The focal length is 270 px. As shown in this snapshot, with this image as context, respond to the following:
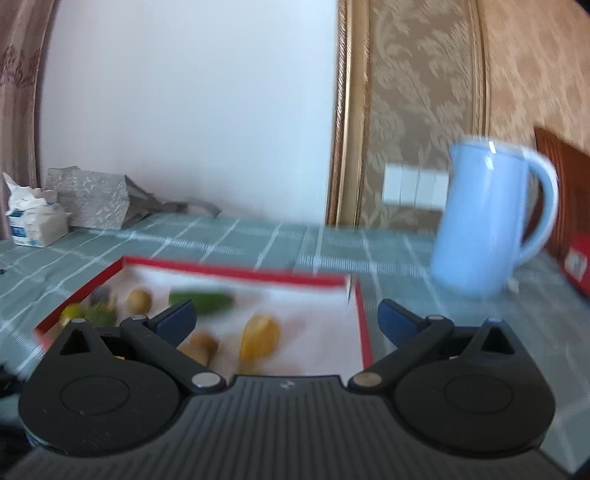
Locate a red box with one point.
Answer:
(575, 259)

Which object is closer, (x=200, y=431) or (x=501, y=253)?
(x=200, y=431)

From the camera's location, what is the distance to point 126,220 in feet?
1.671

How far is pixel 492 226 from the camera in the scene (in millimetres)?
325

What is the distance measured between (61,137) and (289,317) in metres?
1.146

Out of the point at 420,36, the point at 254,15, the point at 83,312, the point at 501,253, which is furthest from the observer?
the point at 254,15

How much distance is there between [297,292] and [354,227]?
0.378 m

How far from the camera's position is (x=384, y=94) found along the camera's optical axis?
1.825ft

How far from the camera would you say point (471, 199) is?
0.345 metres

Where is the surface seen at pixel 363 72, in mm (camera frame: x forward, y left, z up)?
(540, -178, 370)

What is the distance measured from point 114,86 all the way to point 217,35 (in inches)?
15.72

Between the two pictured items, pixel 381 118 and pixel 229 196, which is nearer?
pixel 381 118

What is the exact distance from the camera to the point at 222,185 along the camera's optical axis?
2.520 feet

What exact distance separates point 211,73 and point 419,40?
0.564 m

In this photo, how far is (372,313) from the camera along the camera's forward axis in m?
0.315

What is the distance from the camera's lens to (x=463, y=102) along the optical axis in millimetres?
527

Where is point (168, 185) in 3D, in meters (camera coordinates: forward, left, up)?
(0.790, 0.365, 0.150)

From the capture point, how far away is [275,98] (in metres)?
0.672
